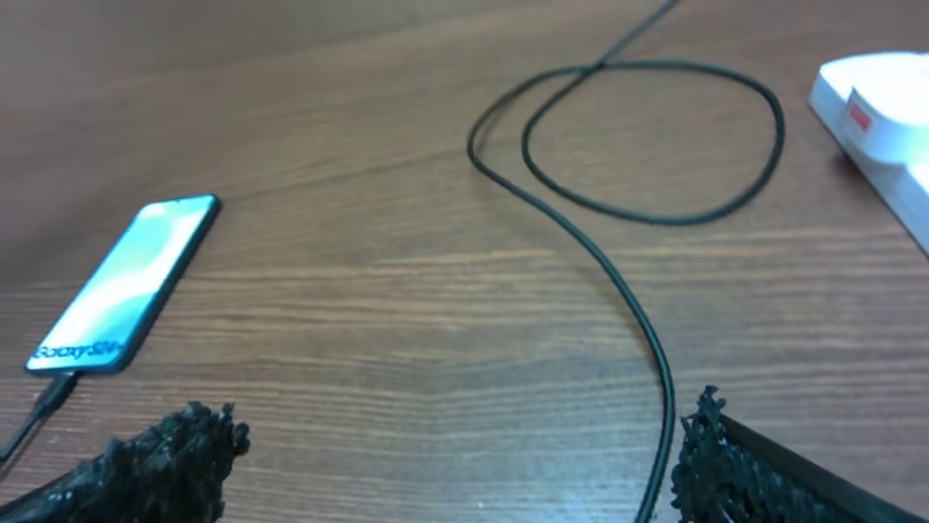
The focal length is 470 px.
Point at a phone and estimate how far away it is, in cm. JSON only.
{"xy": [92, 342], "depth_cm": 30.4}
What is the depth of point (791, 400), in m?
0.201
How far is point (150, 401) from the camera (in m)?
0.273
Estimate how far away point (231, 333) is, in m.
0.295
